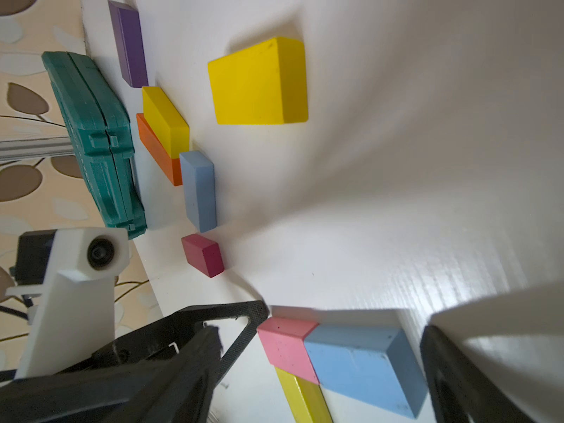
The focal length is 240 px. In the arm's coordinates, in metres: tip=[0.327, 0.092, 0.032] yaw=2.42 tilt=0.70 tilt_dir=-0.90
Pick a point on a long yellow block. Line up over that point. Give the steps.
Long yellow block: pixel (302, 407)
Where the gripper would land: (357, 304)
Gap right in the image ≈ -0.032 m
Gap up in the image ≈ -0.094 m
Image right, in the arm's axes = (cos(yaw), sin(yaw)) = (cos(2.42), sin(2.42)) = (-0.751, 0.661)
Image up, in the arm's axes = (-sin(yaw), cos(yaw)) = (-0.661, -0.751)
Move = gap right × image right + gap up × image up = -0.032 × (-0.751, 0.661) + (-0.094) × (-0.661, -0.751) = (0.086, 0.049) m
Target = tip + move = (0.327, 0.092) + (0.086, 0.049) = (0.413, 0.141) m
Length of the move = √(0.086² + 0.049²) = 0.099 m
Lined up before the move (within 0.02 m)? 0.099 ≥ 0.02, so no
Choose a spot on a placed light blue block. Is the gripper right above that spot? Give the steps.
Placed light blue block: pixel (196, 166)
Where the gripper would land: (357, 304)
Gap right in the image ≈ -0.129 m
Gap up in the image ≈ 0.049 m
Image right, in the arm's axes = (cos(yaw), sin(yaw)) = (cos(2.42), sin(2.42)) = (-0.751, 0.661)
Image up, in the arm's axes = (-sin(yaw), cos(yaw)) = (-0.661, -0.751)
Move = gap right × image right + gap up × image up = -0.129 × (-0.751, 0.661) + 0.049 × (-0.661, -0.751) = (0.064, -0.122) m
Target = tip + move = (0.327, 0.092) + (0.064, -0.122) = (0.391, -0.030) m
Length of the move = √(0.064² + (-0.122)²) = 0.138 m
Lined up (within 0.02 m)? 0.138 ≥ 0.02, so no
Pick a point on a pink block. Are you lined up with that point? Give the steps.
Pink block: pixel (283, 333)
Where the gripper would land: (357, 304)
Gap right in the image ≈ -0.042 m
Gap up in the image ≈ -0.036 m
Image right, in the arm's axes = (cos(yaw), sin(yaw)) = (cos(2.42), sin(2.42)) = (-0.751, 0.661)
Image up, in the arm's axes = (-sin(yaw), cos(yaw)) = (-0.661, -0.751)
Move = gap right × image right + gap up × image up = -0.042 × (-0.751, 0.661) + (-0.036) × (-0.661, -0.751) = (0.055, -0.001) m
Target = tip + move = (0.327, 0.092) + (0.055, -0.001) = (0.382, 0.091) m
Length of the move = √(0.055² + (-0.001)²) = 0.055 m
Lined up (within 0.02 m)? 0.055 ≥ 0.02, so no
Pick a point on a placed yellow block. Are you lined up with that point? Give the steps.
Placed yellow block: pixel (257, 78)
Where the gripper would land: (357, 304)
Gap right in the image ≈ -0.044 m
Gap up in the image ≈ 0.093 m
Image right, in the arm's axes = (cos(yaw), sin(yaw)) = (cos(2.42), sin(2.42)) = (-0.751, 0.661)
Image up, in the arm's axes = (-sin(yaw), cos(yaw)) = (-0.661, -0.751)
Move = gap right × image right + gap up × image up = -0.044 × (-0.751, 0.661) + 0.093 × (-0.661, -0.751) = (-0.028, -0.099) m
Target = tip + move = (0.327, 0.092) + (-0.028, -0.099) = (0.299, -0.007) m
Length of the move = √((-0.028)² + (-0.099)²) = 0.103 m
Lined up (within 0.02 m)? 0.103 ≥ 0.02, so no
